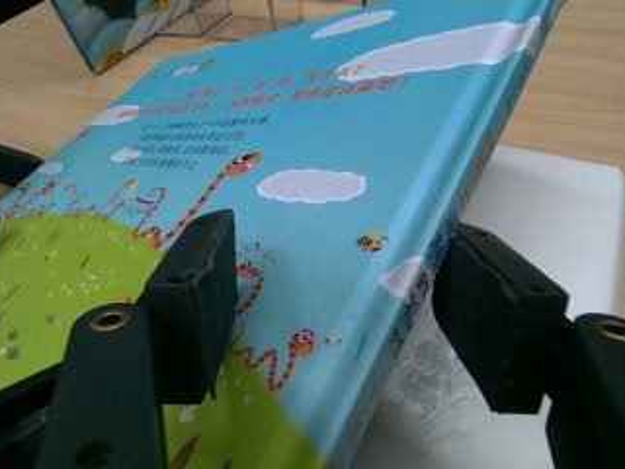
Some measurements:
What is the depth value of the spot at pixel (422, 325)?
14.3 cm
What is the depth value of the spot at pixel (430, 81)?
13.2 cm
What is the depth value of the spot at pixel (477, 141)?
10.1 cm
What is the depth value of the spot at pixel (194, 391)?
7.6 cm
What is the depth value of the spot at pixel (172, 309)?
7.1 cm
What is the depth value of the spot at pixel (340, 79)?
17.1 cm
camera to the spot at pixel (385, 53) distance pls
16.9 cm
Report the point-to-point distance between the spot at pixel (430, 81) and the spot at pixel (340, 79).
4.9 cm
